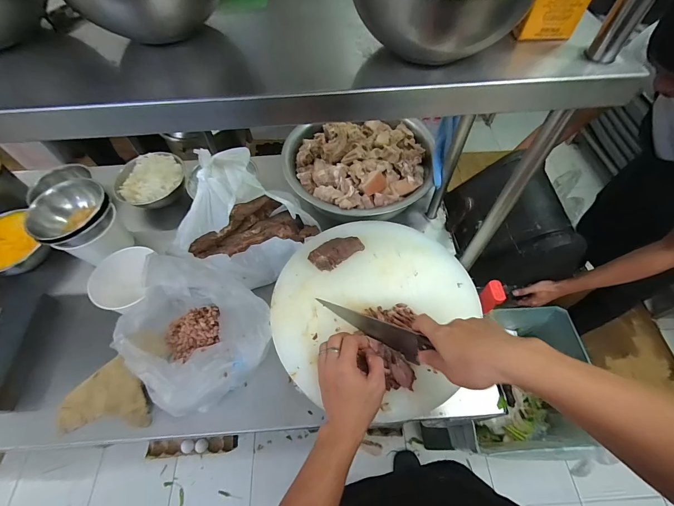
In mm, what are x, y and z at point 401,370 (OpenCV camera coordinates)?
(99, 179, 483)

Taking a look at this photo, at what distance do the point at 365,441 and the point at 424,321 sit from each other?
109.2 cm

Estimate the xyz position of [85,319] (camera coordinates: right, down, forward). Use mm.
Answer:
(-556, 146, 701)

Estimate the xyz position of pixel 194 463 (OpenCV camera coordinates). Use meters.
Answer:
(-0.571, 0.843, 1.271)

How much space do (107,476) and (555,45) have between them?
6.109 ft

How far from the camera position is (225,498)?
1.210 m

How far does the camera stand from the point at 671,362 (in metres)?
1.434

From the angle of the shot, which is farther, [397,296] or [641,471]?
[397,296]

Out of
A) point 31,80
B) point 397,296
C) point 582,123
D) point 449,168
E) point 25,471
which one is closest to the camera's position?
point 31,80

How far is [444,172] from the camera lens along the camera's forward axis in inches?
26.29

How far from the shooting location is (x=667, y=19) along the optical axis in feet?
1.548

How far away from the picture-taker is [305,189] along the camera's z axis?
0.718 m

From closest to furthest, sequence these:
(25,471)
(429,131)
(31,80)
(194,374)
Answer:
(31,80), (194,374), (429,131), (25,471)

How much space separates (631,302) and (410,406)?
126.2 cm

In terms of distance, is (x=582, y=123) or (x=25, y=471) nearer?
(x=582, y=123)

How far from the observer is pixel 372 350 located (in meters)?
0.499

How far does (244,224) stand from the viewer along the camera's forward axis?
30.12 inches

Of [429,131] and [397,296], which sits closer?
[397,296]

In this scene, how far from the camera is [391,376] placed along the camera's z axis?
1.573ft

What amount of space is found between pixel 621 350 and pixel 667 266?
1055mm

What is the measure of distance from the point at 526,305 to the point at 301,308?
27.33 inches

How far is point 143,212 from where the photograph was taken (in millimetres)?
836

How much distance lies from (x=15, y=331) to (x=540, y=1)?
0.962 m
